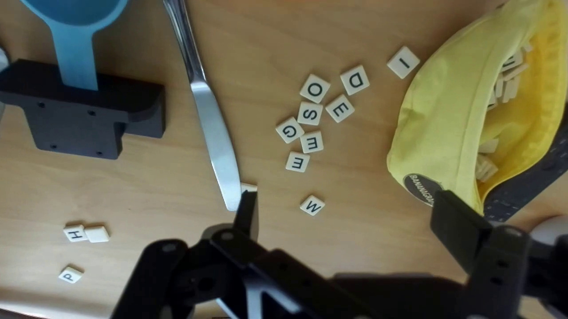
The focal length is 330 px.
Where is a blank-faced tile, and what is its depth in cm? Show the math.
Pixel: (96, 234)
Edges: (86, 235), (107, 233)
Size in pixels = sqrt((107 - 86)^2 + (235 - 233)^2) = 21 px
Actual size: about 2.2 cm
Depth = focal length * actual size / size in pixels = 330 * 2.2 / 21 = 34.6 cm
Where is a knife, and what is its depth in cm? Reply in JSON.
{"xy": [215, 133], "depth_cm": 27.3}
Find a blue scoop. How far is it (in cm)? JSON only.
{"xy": [73, 53], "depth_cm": 20.4}
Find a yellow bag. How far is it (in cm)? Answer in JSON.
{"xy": [431, 114], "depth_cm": 24.8}
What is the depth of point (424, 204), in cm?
33.9
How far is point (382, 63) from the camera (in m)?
0.251
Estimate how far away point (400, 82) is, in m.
0.261
